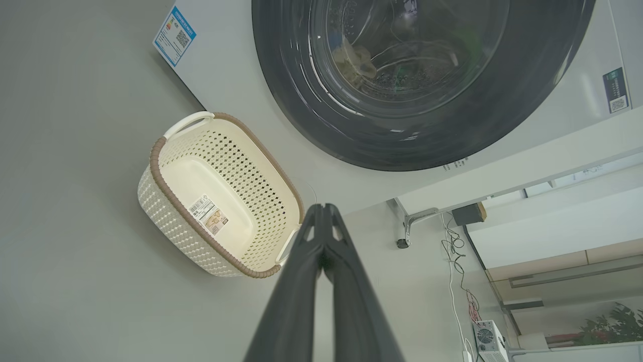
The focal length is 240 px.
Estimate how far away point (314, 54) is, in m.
0.437
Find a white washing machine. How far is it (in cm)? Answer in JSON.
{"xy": [385, 91], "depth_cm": 44.2}
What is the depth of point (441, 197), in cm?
126.5
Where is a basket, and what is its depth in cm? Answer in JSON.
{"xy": [219, 200], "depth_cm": 53.4}
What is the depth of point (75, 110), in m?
0.391
